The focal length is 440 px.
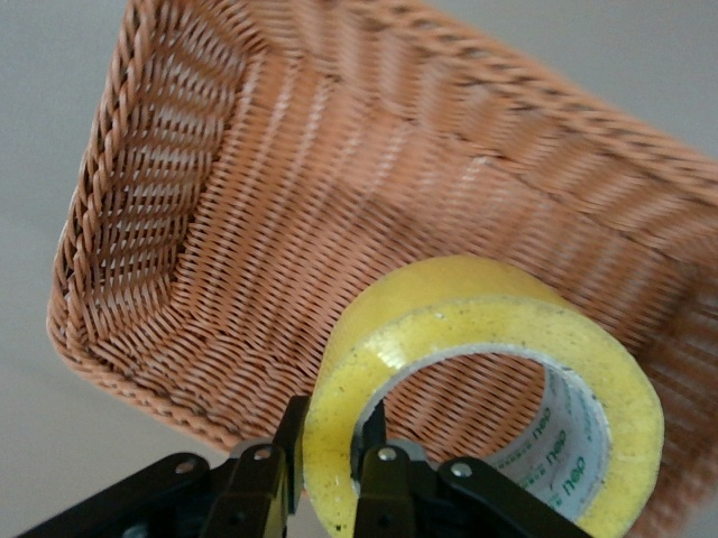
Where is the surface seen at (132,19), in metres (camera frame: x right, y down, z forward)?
(-0.100, -0.111, 0.188)

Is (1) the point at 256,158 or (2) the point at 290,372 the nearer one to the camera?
(1) the point at 256,158

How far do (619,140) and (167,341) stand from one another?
0.266 meters

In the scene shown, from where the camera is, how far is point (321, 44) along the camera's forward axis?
21.9cm

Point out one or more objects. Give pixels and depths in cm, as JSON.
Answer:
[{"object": "tape", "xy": [482, 325], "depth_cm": 11.6}, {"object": "basket", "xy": [213, 213], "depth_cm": 26.8}]

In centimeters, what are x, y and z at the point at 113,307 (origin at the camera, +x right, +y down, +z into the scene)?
(-14.7, 2.0, 25.5)

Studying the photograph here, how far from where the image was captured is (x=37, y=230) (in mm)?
291

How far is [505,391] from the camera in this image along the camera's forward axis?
27.5cm

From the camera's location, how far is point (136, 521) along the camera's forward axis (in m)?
0.094

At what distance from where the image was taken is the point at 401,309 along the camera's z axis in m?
0.123

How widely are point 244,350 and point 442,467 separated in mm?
201

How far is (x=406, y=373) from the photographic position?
12.2 cm

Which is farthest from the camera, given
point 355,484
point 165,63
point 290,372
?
point 290,372

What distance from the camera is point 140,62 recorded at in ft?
0.643

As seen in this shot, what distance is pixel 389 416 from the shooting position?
0.291m

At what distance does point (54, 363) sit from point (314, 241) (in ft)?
0.731

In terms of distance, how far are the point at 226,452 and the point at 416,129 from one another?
0.693 ft

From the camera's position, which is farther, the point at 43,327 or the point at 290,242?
the point at 43,327
